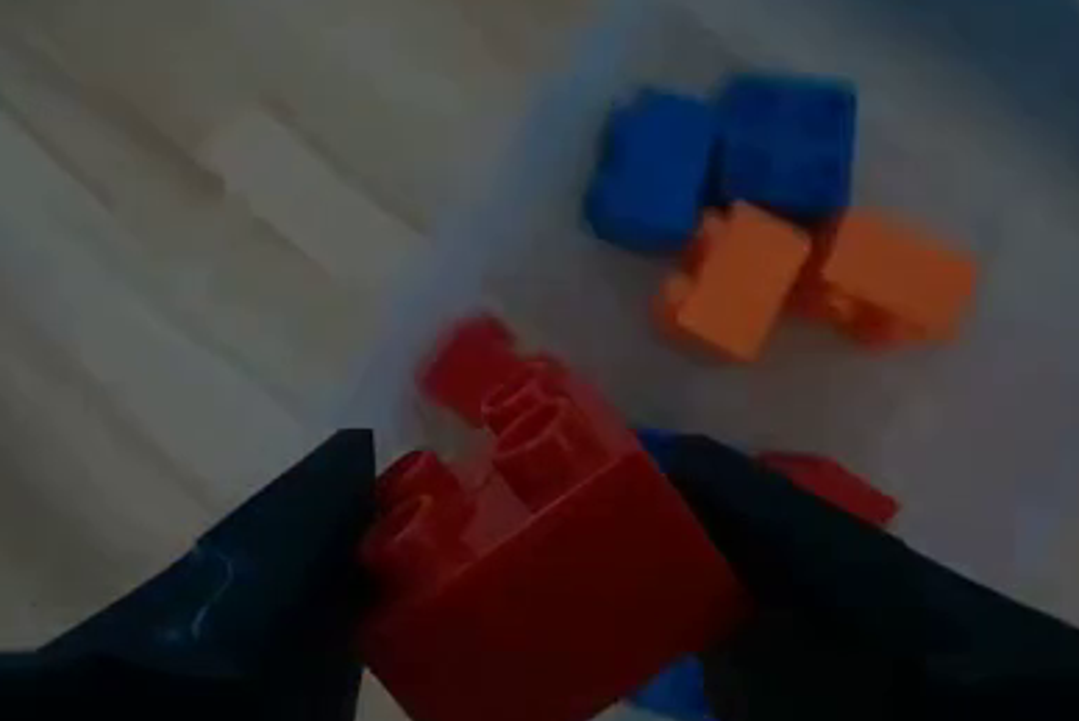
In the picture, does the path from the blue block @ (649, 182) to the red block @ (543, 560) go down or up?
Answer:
down
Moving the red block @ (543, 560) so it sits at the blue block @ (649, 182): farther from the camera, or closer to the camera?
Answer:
farther
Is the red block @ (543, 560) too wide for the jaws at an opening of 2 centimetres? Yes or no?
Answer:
yes
